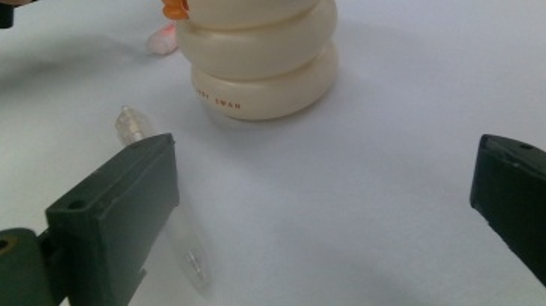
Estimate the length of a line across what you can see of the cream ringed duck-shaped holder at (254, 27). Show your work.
Actual span: about 9.0 cm
Edge pixels: (177, 32), (334, 32)
Span in pixels = 334 - 177 = 157 px
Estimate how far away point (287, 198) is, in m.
0.169
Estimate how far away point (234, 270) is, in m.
0.145
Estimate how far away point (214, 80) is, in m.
0.195
